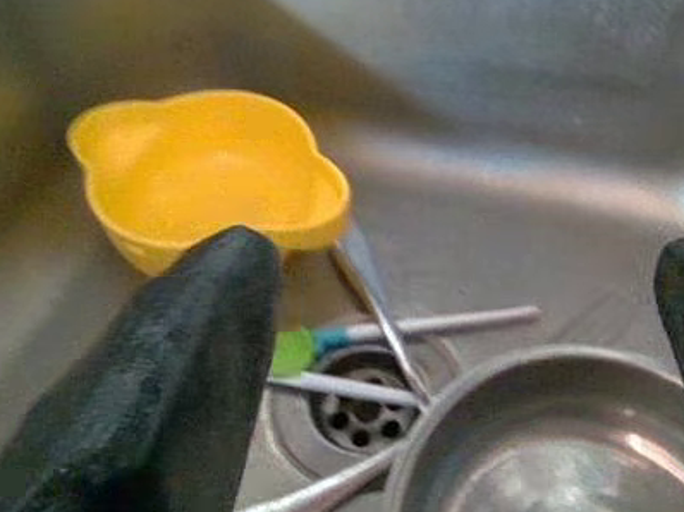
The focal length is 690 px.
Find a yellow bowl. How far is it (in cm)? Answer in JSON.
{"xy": [179, 169], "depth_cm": 34.1}
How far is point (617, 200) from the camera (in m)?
0.360
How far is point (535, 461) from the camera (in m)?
0.261
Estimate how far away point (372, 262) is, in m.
0.347
